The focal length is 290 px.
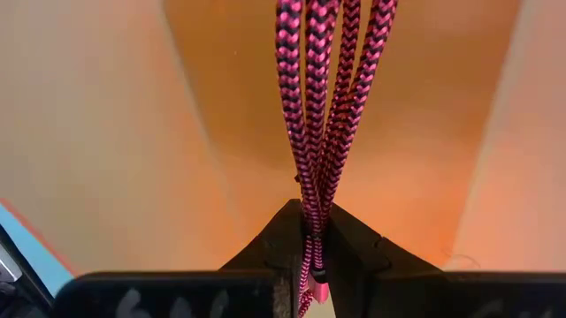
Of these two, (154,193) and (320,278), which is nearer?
(320,278)

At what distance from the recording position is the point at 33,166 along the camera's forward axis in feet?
0.46

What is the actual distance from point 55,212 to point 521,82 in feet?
0.73

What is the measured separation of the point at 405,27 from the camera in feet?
0.32

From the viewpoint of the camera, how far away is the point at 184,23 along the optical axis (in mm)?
106

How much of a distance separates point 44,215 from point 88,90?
8.6 cm

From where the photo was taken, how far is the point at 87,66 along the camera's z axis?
0.380 feet

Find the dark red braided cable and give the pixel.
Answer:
[323, 98]

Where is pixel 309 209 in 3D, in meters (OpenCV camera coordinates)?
(0.007, 0.015, 0.087)

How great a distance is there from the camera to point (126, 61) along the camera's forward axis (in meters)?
0.12

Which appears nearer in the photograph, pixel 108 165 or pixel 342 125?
pixel 342 125

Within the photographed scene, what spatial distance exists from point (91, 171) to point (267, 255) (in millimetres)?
124

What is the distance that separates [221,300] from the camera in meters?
0.04

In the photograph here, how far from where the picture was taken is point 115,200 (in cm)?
15.3

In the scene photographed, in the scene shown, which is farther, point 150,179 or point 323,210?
point 150,179

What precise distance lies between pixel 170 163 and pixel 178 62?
51 millimetres

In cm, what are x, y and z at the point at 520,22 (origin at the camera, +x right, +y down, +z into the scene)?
(7.5, -4.5, 9.1)

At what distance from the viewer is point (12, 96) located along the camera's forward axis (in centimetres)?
12.2
